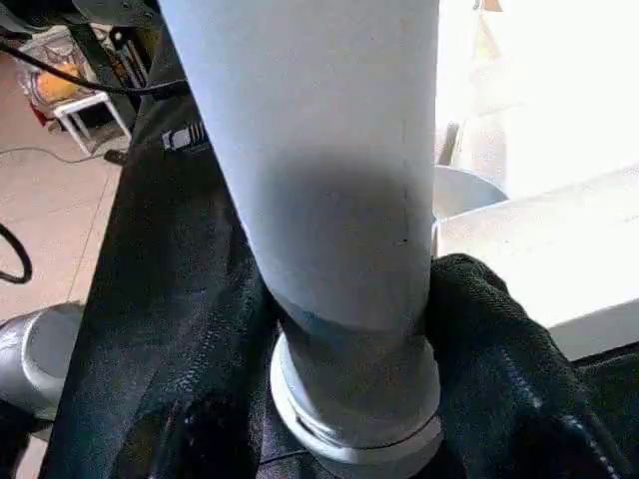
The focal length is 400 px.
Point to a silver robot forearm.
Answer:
(40, 360)

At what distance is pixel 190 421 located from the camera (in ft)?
0.206

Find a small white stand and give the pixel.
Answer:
[92, 102]

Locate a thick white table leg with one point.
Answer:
[329, 180]

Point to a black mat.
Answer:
[151,289]

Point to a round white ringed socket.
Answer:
[354, 413]
